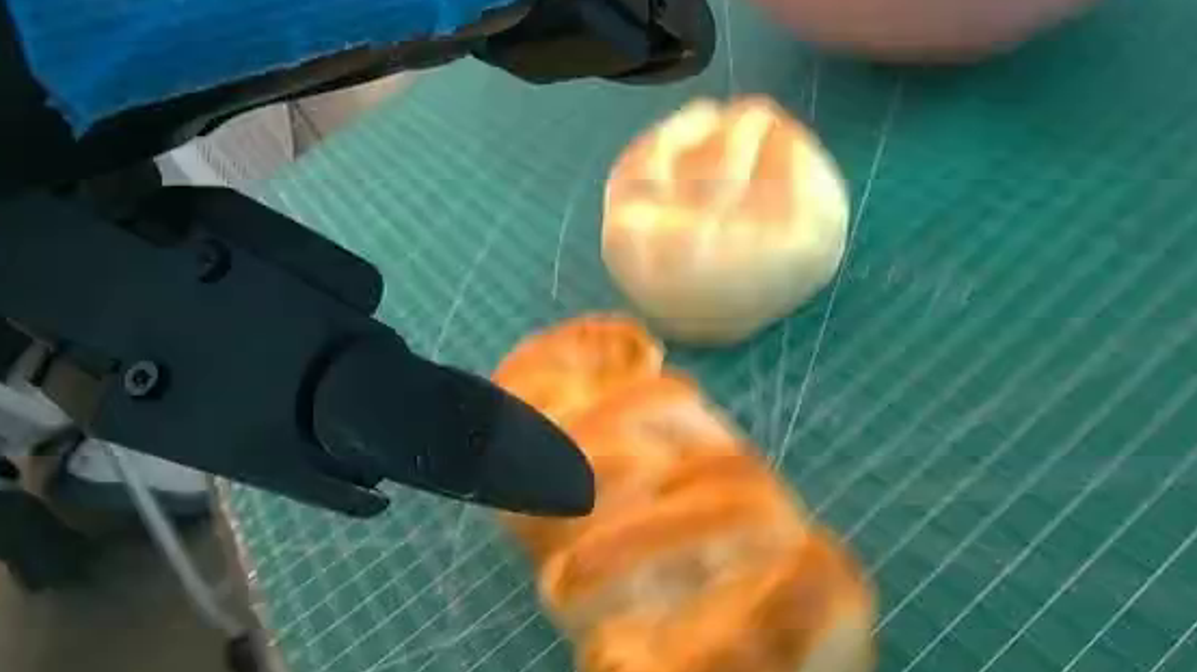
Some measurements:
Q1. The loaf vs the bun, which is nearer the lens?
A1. loaf

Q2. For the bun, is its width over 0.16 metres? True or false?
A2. false

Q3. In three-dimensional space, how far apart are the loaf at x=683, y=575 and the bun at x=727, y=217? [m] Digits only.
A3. 0.11

